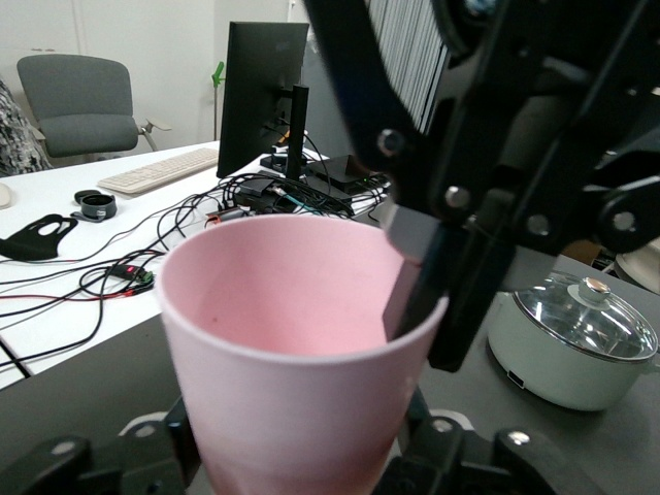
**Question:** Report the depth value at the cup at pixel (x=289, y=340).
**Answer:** ~15.2 centimeters

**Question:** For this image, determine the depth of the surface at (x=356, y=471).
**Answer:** ~10.3 centimeters

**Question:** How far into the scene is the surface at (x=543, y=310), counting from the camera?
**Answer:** ~66.9 centimeters

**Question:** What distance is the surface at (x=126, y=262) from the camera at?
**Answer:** ~80.9 centimeters

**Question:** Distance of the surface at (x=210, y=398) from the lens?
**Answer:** ~8.9 centimeters

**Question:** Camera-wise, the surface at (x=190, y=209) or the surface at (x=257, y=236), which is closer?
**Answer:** the surface at (x=257, y=236)

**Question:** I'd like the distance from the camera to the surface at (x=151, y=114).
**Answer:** ~230.5 centimeters

